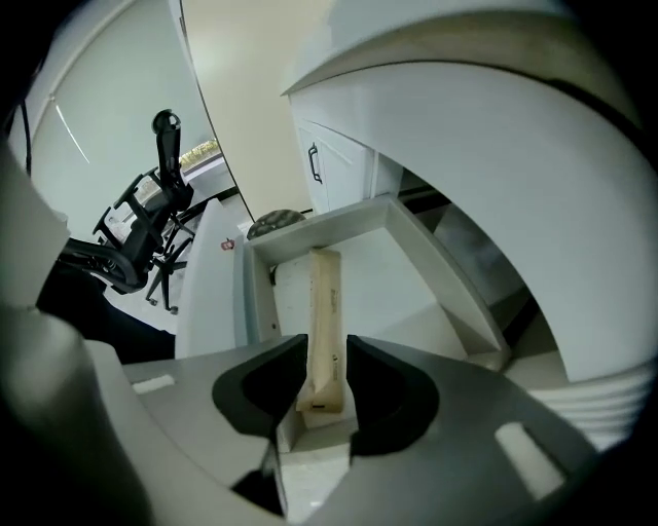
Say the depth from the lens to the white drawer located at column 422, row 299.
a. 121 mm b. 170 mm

b

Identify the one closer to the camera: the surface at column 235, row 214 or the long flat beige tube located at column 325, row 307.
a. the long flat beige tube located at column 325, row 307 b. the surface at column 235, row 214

a

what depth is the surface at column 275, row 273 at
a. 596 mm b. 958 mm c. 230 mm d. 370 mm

c

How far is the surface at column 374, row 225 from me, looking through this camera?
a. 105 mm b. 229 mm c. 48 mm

b

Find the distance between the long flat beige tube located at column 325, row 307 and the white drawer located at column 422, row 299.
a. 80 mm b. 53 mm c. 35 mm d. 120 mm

d

